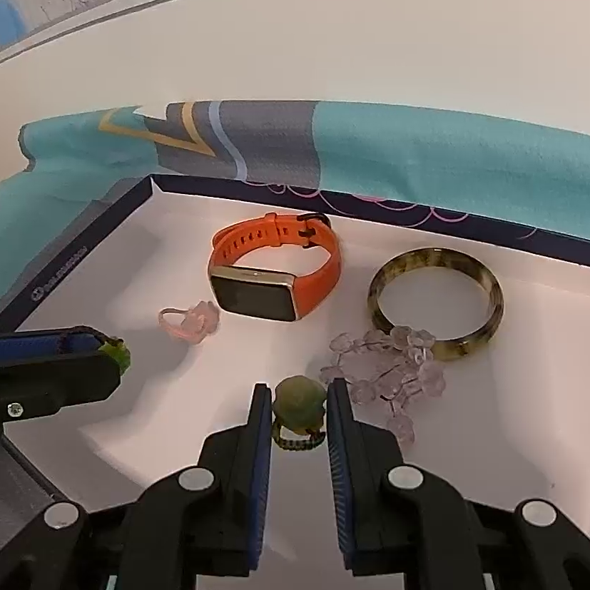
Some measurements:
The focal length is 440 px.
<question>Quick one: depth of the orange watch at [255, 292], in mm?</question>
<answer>196 mm</answer>
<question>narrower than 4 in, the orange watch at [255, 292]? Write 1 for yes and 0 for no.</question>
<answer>1</answer>
